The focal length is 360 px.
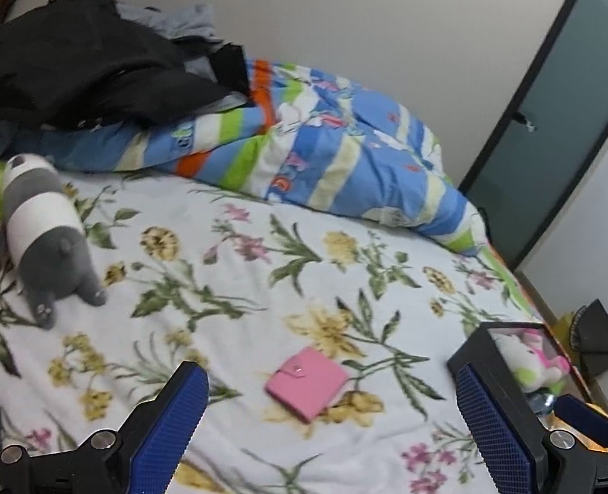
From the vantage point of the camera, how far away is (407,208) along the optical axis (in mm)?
821

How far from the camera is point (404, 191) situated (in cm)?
81.2

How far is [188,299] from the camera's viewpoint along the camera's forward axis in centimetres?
51.0

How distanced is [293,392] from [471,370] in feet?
1.22

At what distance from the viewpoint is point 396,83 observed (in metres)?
1.31

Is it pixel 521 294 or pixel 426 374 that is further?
pixel 521 294

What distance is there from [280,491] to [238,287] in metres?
0.32

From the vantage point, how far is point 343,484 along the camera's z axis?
0.35 meters

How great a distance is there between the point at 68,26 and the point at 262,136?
1.627 ft

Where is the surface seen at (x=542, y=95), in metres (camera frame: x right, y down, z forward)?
(1.150, -0.772, 1.387)

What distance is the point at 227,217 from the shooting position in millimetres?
696

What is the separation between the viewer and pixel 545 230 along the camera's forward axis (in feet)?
6.55

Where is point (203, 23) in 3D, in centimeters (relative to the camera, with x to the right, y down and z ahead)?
(-26.2, -56.0, 75.8)

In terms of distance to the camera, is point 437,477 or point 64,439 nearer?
point 64,439

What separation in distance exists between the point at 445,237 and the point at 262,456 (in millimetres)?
733

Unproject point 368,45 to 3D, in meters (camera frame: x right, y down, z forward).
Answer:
(0.227, -0.764, 1.197)

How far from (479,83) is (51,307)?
1.65m

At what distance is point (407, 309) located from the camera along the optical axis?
2.166 ft

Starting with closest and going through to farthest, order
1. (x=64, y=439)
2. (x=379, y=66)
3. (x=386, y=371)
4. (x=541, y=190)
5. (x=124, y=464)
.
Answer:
(x=124, y=464)
(x=64, y=439)
(x=386, y=371)
(x=379, y=66)
(x=541, y=190)

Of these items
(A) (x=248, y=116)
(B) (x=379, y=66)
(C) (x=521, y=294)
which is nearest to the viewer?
(A) (x=248, y=116)

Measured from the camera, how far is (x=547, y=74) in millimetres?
1313

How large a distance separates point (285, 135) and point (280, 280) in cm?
33.7

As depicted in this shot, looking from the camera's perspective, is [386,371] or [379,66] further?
[379,66]
